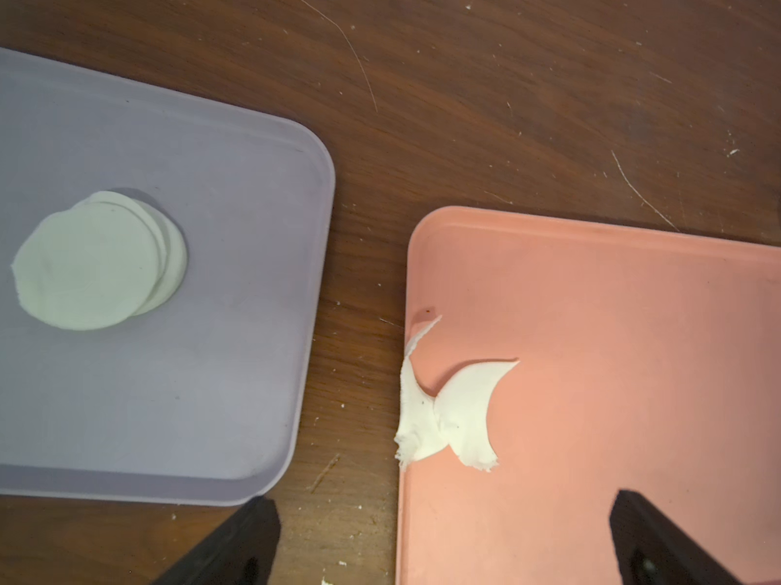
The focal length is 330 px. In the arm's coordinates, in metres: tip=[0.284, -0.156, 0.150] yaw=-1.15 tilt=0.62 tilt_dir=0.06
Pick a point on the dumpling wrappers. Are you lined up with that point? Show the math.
Dumpling wrappers: pixel (97, 262)
Where the gripper would land if it went straight down: (380, 413)
Error right in the image ≈ -0.164 m
Error up in the image ≈ 0.087 m
Image right, in the arm's axes = (cos(yaw), sin(yaw)) = (cos(-1.15), sin(-1.15)) = (0.408, -0.913)
Image up, in the arm's axes = (-sin(yaw), cos(yaw)) = (0.913, 0.408)
Move = error right × image right + error up × image up = -0.164 × (0.408, -0.913) + 0.087 × (0.913, 0.408) = (0.013, 0.185) m
New position = tip + move = (0.284, -0.156) + (0.013, 0.185) = (0.297, 0.029) m
Length of the move = √(0.013² + 0.185²) = 0.185 m
Lined up (within 0.02 m)? 0.185 ≥ 0.02, so no
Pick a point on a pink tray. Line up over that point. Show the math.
Pink tray: pixel (670, 405)
Where the gripper would land if it went straight down: (380, 413)
Error right in the image ≈ 0.236 m
Error up in the image ≈ -0.002 m
Image right, in the arm's axes = (cos(yaw), sin(yaw)) = (cos(-1.15), sin(-1.15)) = (0.408, -0.913)
Image up, in the arm's axes = (-sin(yaw), cos(yaw)) = (0.913, 0.408)
Move = error right × image right + error up × image up = 0.236 × (0.408, -0.913) + (-0.002) × (0.913, 0.408) = (0.094, -0.216) m
New position = tip + move = (0.284, -0.156) + (0.094, -0.216) = (0.378, -0.372) m
Length of the move = √(0.094² + (-0.216)²) = 0.236 m
Lined up already (within 0.02 m)? 0.236 ≥ 0.02, so no
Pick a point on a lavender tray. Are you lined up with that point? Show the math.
Lavender tray: pixel (243, 379)
Where the gripper would land if it went straight down: (380, 413)
Error right in the image ≈ -0.086 m
Error up in the image ≈ 0.023 m
Image right, in the arm's axes = (cos(yaw), sin(yaw)) = (cos(-1.15), sin(-1.15)) = (0.408, -0.913)
Image up, in the arm's axes = (-sin(yaw), cos(yaw)) = (0.913, 0.408)
Move = error right × image right + error up × image up = -0.086 × (0.408, -0.913) + 0.023 × (0.913, 0.408) = (-0.014, 0.088) m
New position = tip + move = (0.284, -0.156) + (-0.014, 0.088) = (0.270, -0.068) m
Length of the move = √((-0.014)² + 0.088²) = 0.089 m
Lined up (within 0.02 m)? 0.089 ≥ 0.02, so no
